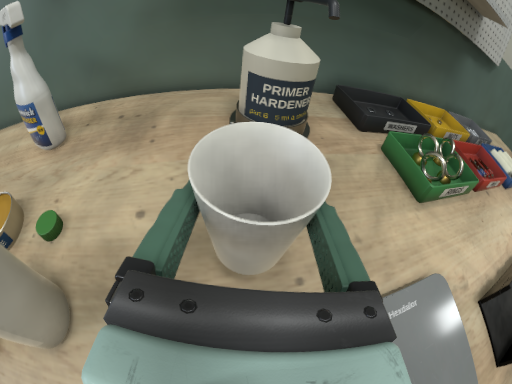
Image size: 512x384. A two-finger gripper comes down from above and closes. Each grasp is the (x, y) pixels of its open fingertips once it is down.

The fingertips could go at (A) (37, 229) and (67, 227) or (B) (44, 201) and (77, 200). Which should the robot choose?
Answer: A

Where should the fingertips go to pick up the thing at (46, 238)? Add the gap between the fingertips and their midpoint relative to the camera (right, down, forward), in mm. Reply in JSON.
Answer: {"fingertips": [[38, 245], [65, 211]], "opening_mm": 58, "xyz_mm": [-244, 43, 191]}

